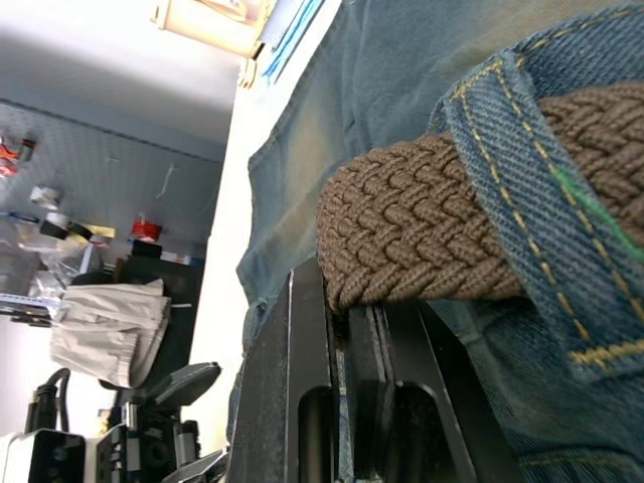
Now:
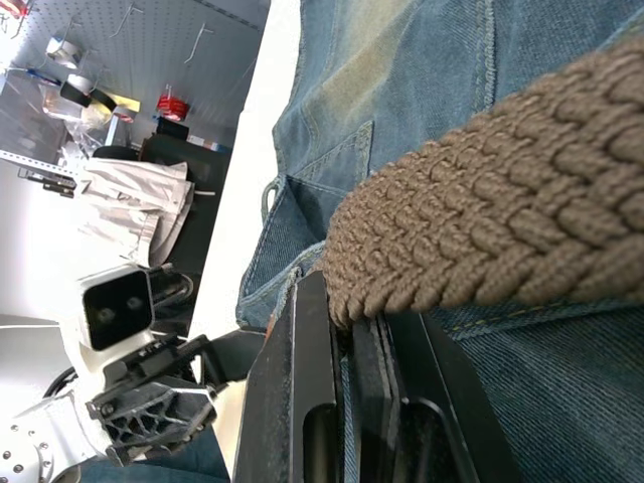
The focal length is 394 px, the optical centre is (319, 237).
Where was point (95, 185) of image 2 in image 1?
[73, 312]
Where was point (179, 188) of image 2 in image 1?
[156, 304]
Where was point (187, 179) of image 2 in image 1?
[164, 295]
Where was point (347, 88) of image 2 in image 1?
[290, 231]
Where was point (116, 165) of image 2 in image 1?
[93, 290]
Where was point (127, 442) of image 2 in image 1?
out of view
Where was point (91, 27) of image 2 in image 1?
[72, 175]
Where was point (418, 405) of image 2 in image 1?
on the gripper
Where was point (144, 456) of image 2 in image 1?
out of view
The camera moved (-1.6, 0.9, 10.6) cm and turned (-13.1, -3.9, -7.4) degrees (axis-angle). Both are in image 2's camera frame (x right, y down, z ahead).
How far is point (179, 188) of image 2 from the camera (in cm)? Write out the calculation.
Match in image 1: (156, 304)
Lens distortion: small
Corrected for the turn = (156, 304) rotated by (13.1, 3.9, 7.4) degrees = (186, 194)
Parallax in x = 186 - 179 = 7 px, too small to triangulate
Estimated depth: about 121.0 cm
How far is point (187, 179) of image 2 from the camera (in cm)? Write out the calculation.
Match in image 1: (164, 295)
Lens distortion: small
Corrected for the turn = (164, 295) rotated by (13.1, 3.9, 7.4) degrees = (194, 186)
Parallax in x = 194 - 187 = 7 px, too small to triangulate
Estimated depth: about 128.8 cm
